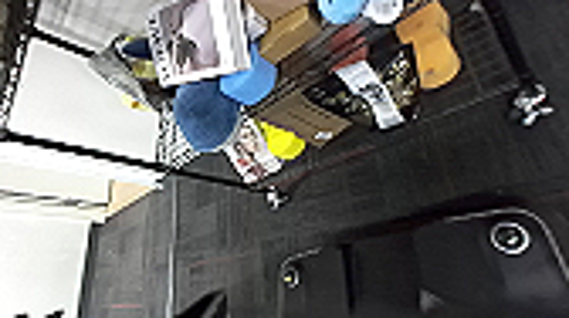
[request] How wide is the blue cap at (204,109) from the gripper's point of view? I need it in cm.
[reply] Around 10.4 centimeters, I'd say.
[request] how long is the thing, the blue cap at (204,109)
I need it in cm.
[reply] Estimated 15.2 centimeters.
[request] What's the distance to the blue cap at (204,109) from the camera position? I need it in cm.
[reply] Maybe 59.9 centimeters.
